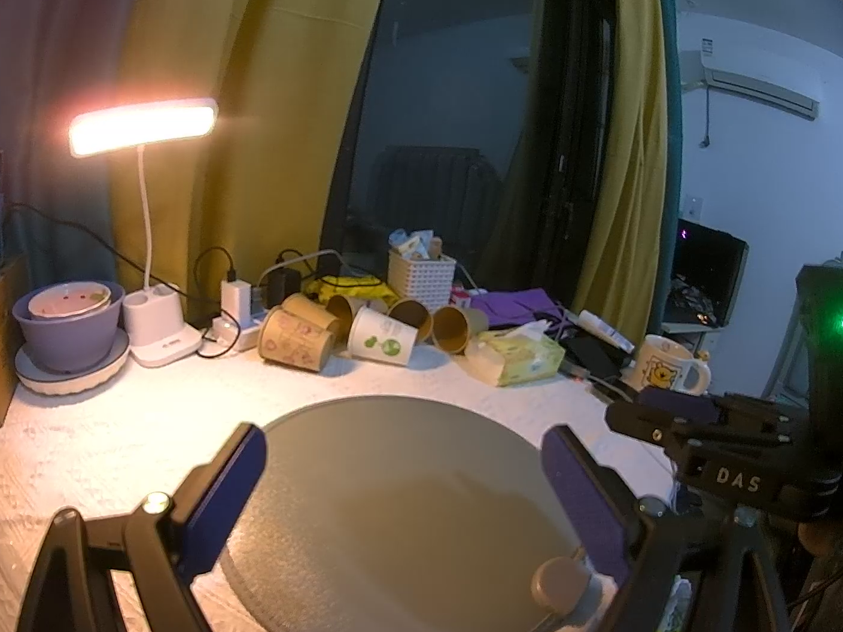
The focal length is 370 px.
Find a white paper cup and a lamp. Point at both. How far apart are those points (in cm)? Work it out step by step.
White paper cup: pixel (378, 338), depth ≈ 48.5 cm
Lamp: pixel (158, 333), depth ≈ 42.3 cm
Offset across the image ≈ 30.1 cm
Depth offset = 48.5 - 42.3 = 6.2 cm
Total distance = √(offset across the image² + depth offset²) = √(30.1² + 6.2²) = 30.7 cm
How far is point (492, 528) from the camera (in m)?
0.259
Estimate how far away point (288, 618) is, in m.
0.165
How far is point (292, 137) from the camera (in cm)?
47.1
